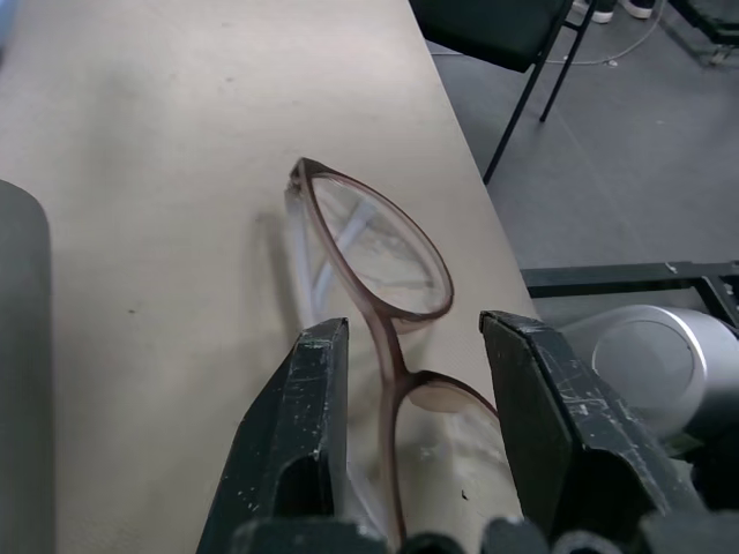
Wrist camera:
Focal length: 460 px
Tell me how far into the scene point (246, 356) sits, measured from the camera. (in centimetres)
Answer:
It's 11.8 cm away.
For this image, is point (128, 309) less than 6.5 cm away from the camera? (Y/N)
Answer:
N
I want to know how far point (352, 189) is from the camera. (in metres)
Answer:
Estimated at 0.151 m.
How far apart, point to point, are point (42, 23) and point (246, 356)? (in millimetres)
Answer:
About 170 mm.
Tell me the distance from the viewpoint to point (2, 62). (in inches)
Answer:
About 6.5 in.
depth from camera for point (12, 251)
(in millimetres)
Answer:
The depth is 108 mm.
